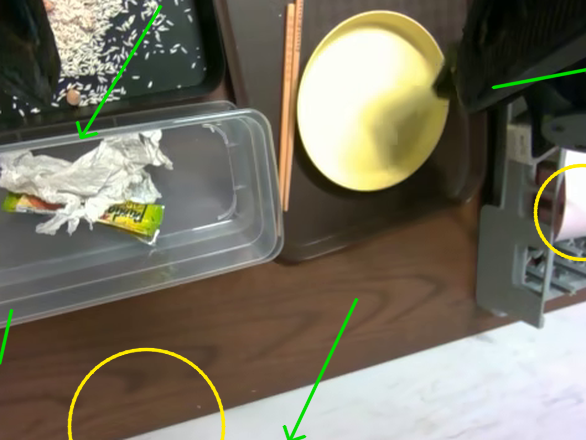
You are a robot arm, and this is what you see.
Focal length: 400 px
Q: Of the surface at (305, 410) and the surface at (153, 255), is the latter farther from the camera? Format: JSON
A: {"result": false}
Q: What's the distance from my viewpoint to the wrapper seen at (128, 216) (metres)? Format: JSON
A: {"result_m": 0.371}
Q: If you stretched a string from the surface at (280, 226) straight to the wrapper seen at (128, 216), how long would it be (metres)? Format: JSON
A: {"result_m": 0.147}
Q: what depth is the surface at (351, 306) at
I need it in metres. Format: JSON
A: {"result_m": 0.539}
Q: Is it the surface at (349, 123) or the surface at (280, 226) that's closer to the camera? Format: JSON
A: {"result": "surface at (280, 226)"}
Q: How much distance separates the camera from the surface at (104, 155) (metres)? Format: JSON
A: {"result_m": 0.355}
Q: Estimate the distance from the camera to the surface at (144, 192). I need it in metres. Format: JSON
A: {"result_m": 0.377}
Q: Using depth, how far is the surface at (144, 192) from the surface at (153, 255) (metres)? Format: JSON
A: {"result_m": 0.061}
